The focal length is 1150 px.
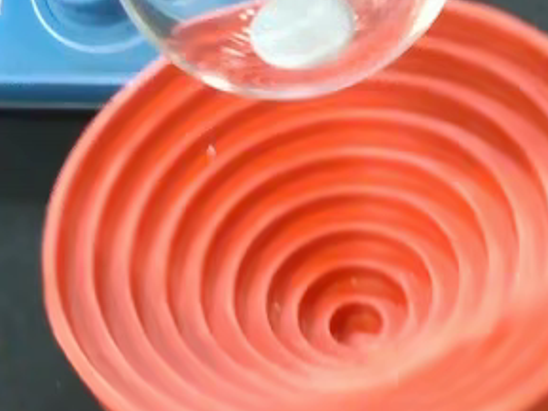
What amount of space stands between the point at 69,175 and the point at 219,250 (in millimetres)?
32

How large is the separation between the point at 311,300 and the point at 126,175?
44mm

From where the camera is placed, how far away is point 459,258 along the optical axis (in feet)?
0.672

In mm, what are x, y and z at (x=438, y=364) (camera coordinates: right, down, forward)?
(26, 25, 187)

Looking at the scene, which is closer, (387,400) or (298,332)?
(387,400)

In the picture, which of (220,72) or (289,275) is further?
(289,275)

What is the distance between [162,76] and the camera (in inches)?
8.15

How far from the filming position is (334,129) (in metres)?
0.213

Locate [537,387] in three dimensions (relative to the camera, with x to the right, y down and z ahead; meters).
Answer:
(0.035, 0.024, 0.161)

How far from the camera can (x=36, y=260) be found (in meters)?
0.256

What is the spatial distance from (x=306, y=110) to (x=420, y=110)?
2.0cm

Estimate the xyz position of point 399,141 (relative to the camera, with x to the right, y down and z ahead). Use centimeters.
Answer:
(2.2, -1.2, 21.1)

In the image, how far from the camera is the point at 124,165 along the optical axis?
0.206 metres

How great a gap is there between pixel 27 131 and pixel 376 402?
0.442ft

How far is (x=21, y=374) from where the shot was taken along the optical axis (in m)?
0.239

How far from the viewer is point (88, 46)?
0.252 m

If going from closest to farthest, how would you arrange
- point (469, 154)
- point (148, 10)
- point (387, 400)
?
point (148, 10) → point (387, 400) → point (469, 154)

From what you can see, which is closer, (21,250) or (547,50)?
(547,50)

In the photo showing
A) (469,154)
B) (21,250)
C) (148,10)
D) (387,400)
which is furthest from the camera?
(21,250)

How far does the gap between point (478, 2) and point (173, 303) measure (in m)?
0.118

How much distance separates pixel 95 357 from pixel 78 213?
1.13 inches

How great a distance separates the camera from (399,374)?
0.623 ft

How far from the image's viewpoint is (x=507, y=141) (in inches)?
7.84
